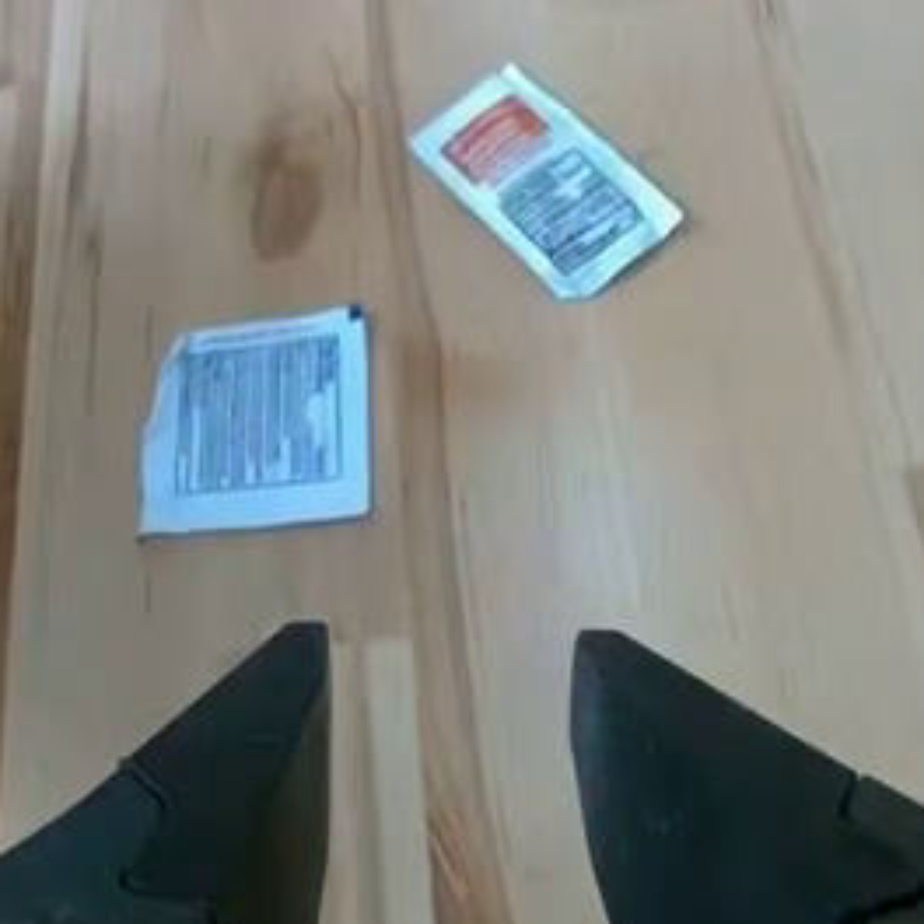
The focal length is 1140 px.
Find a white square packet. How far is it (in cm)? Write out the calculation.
Pixel: (260, 425)
Endpoints: (145, 427), (369, 413)
Span in pixels = √((369 - 145)² + (427 - 413)²) = 224 px
Physical span ≈ 5.1 cm
Distance from the camera = focal length × physical span / span in pixels = 1140 × 5.1 / 224 = 26.0 cm
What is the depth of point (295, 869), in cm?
8.0
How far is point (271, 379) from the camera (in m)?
0.25
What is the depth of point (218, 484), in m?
0.24
